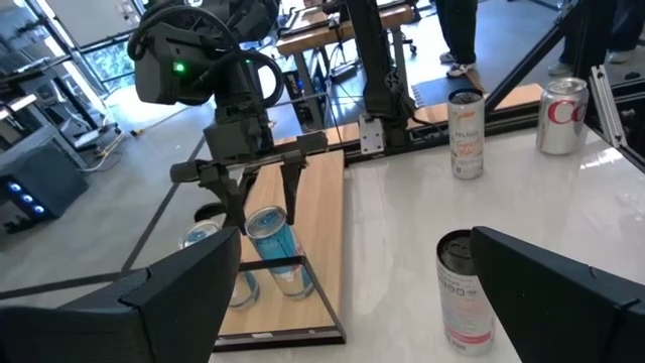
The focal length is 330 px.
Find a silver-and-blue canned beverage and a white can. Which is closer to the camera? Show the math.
Silver-and-blue canned beverage: pixel (269, 232), depth ~ 37.1 cm
White can: pixel (465, 99), depth ~ 53.3 cm
Depths: 37.1 < 53.3
Closer: silver-and-blue canned beverage
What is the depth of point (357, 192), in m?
0.67
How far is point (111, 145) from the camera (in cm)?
357.8
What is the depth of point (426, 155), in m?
0.70
